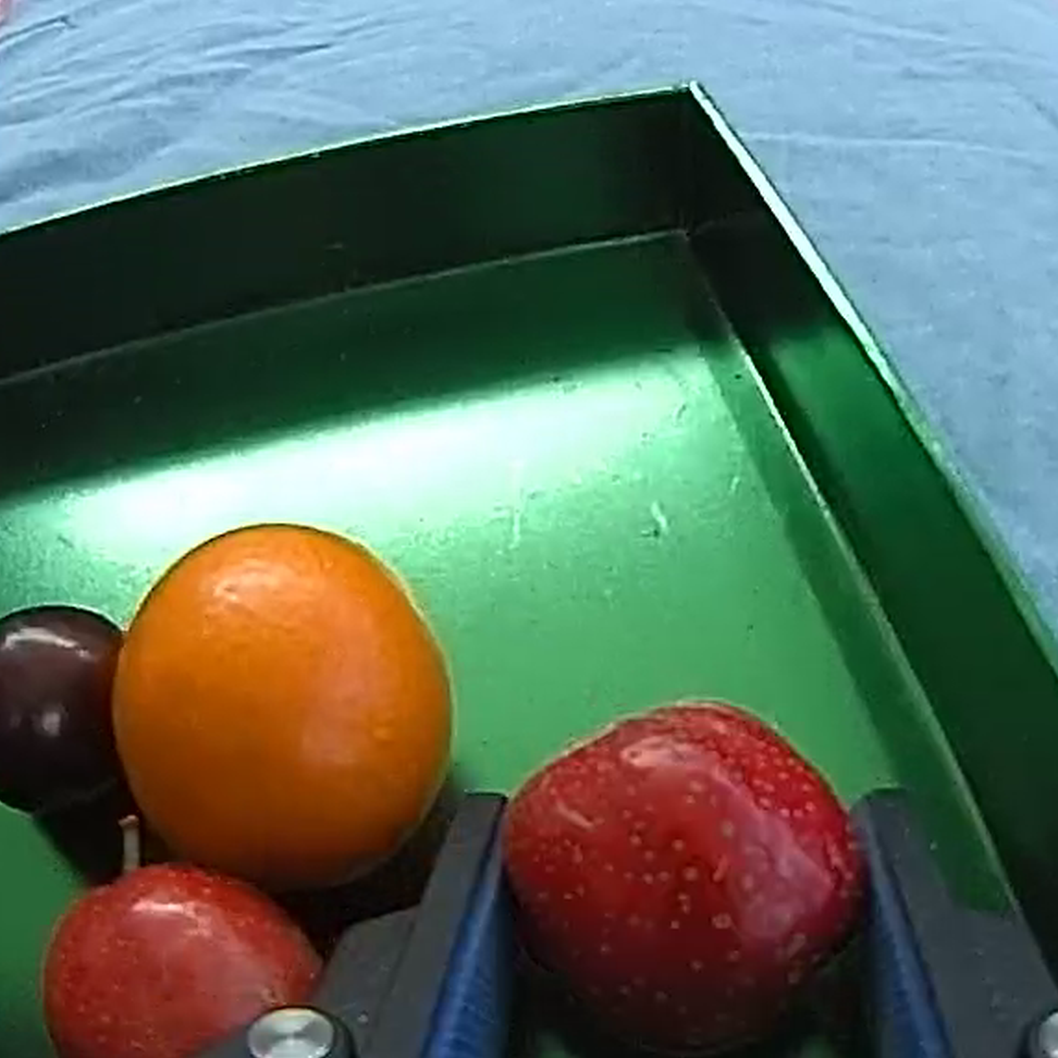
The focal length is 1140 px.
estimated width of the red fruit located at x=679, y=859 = 3.1 centimetres.
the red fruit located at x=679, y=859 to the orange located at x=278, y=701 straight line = 4.3 centimetres.
